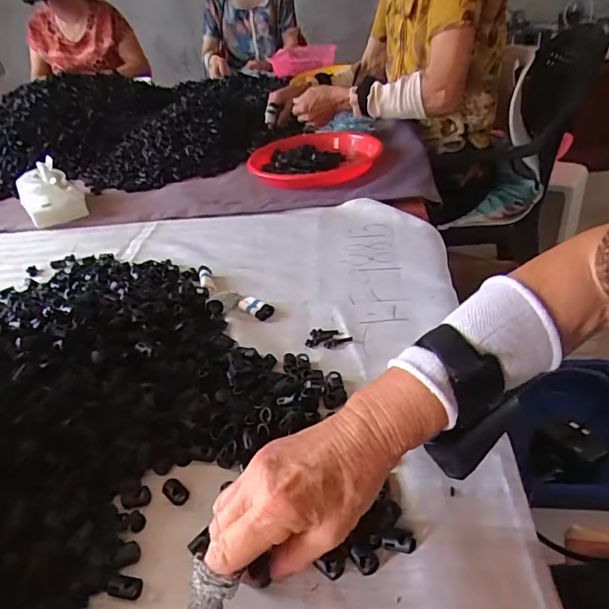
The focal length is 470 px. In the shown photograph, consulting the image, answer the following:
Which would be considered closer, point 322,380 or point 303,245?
point 322,380

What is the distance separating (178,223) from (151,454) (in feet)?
1.506

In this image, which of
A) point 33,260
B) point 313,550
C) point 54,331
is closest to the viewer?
point 313,550

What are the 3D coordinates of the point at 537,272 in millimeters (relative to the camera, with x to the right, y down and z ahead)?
(149, -20, 298)

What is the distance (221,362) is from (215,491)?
0.123 meters

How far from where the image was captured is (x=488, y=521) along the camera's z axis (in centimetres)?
30.9

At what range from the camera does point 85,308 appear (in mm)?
437

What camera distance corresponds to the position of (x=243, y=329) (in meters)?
0.500

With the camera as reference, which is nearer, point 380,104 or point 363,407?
point 363,407

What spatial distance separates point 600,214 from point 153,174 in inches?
45.47

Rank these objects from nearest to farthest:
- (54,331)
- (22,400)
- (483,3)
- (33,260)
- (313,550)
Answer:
(313,550) < (22,400) < (54,331) < (483,3) < (33,260)

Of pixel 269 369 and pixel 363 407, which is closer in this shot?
pixel 363 407

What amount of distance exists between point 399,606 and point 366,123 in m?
0.799

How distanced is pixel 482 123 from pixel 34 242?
2.557 ft

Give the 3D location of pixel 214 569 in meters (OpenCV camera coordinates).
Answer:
(-0.048, 0.142, 0.249)

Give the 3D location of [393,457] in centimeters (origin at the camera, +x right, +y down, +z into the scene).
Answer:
(5.3, 9.0, 27.4)

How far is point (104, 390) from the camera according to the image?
1.240 feet

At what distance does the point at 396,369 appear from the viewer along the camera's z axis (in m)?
0.304

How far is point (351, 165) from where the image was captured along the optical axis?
2.500ft

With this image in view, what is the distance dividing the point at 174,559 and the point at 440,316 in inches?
12.70

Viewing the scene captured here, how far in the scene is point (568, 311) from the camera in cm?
28.7

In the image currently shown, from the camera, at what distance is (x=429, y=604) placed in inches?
10.58

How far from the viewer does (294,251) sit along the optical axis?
621mm
